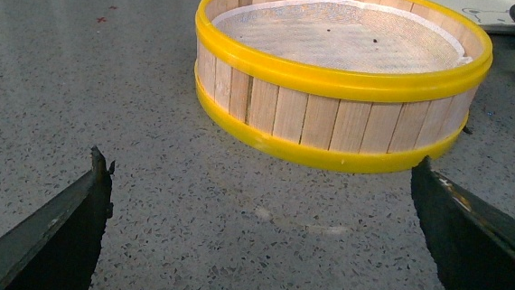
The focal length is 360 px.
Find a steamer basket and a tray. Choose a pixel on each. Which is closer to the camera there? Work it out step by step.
Steamer basket: at (307, 114), depth ≈ 20.6 cm
Tray: at (483, 2), depth ≈ 58.7 cm
Depths: 20.6 < 58.7
Answer: steamer basket
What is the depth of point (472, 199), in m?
0.083
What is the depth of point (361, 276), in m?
0.163
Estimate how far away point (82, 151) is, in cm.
22.8
